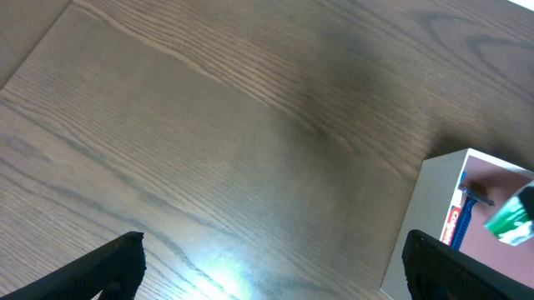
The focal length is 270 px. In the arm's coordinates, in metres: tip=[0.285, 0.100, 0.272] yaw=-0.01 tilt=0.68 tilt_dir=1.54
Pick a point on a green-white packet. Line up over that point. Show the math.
Green-white packet: pixel (509, 225)
Where the gripper would land: (264, 220)
Gap right in the picture ≈ 0.256 m
Gap up in the picture ≈ 0.000 m
Picture right, in the arm's axes = (cos(yaw), sin(yaw)) = (cos(-0.01), sin(-0.01)) = (1.000, -0.010)
Picture up, in the arm's axes = (-sin(yaw), cos(yaw)) = (0.010, 1.000)
Move = gap right × picture right + gap up × picture up = 0.256 × (1.000, -0.010) + 0.000 × (0.010, 1.000) = (0.256, -0.003) m
New position = tip + move = (0.285, 0.100) + (0.256, -0.003) = (0.541, 0.097) m
Distance to move = √(0.256² + (-0.003)²) = 0.256 m
Lined up before moving (within 0.02 m)? 0.256 ≥ 0.02, so no
